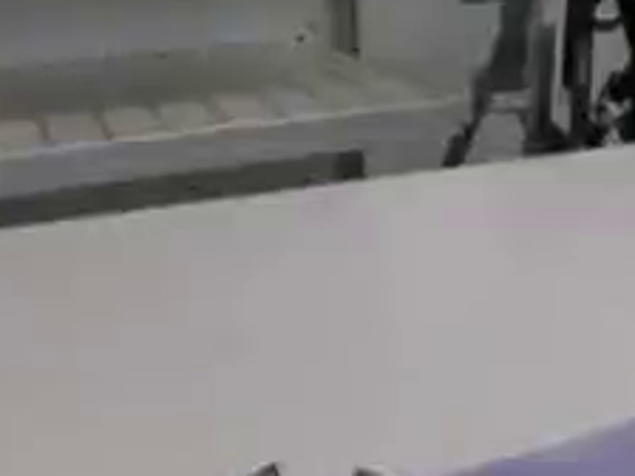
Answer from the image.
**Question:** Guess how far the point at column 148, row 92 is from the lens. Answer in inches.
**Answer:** It's roughly 42.0 in from the lens.

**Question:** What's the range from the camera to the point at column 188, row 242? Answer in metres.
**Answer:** Approximately 0.452 m.

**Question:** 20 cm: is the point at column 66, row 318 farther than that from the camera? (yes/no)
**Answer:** yes

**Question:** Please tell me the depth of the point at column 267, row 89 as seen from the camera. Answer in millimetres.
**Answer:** It's about 1074 mm away.

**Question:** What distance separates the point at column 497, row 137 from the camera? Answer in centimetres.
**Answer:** The depth is 139.3 cm.

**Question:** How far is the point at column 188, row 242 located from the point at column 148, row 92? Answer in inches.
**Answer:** The distance is about 25.6 in.

